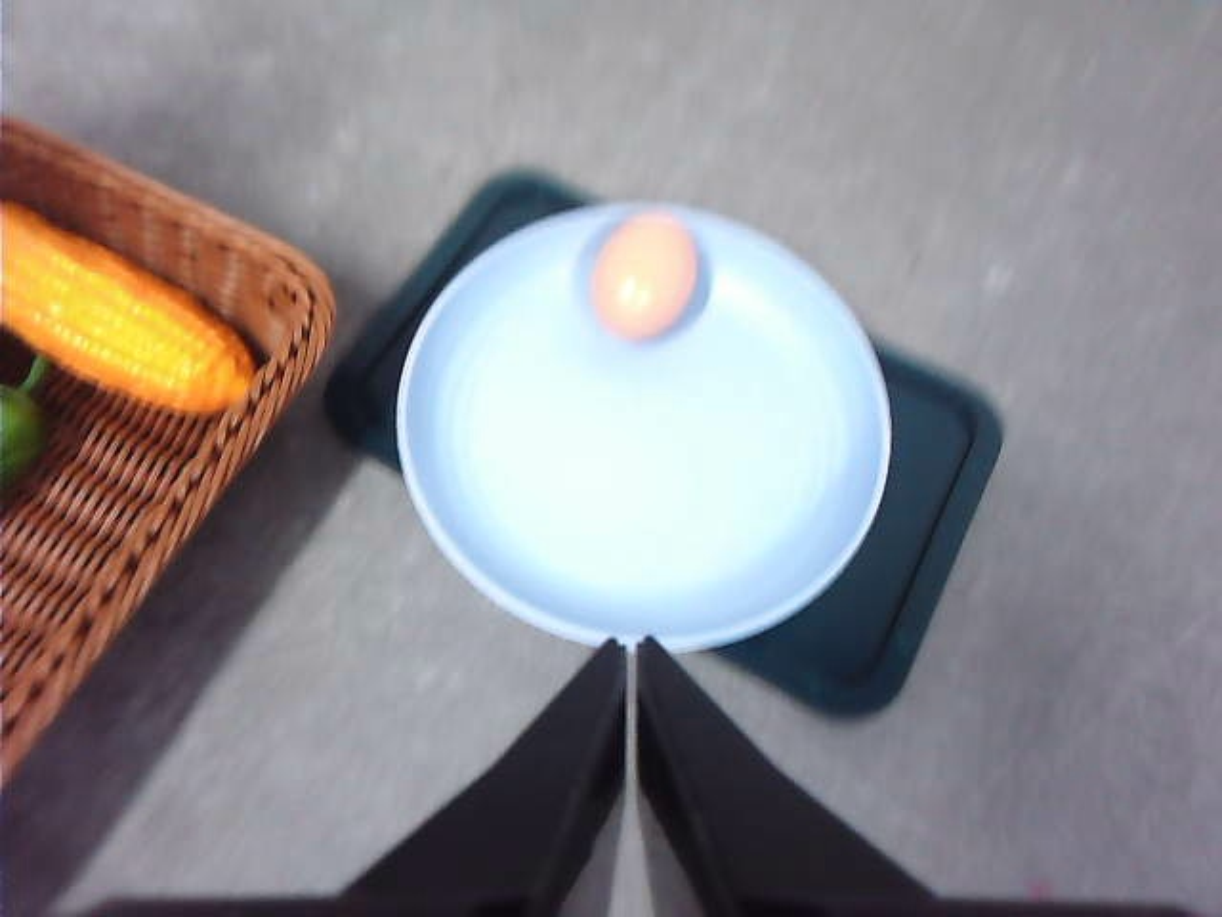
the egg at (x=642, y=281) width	4.4 cm.
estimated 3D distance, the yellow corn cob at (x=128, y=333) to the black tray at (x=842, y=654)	29.9 cm.
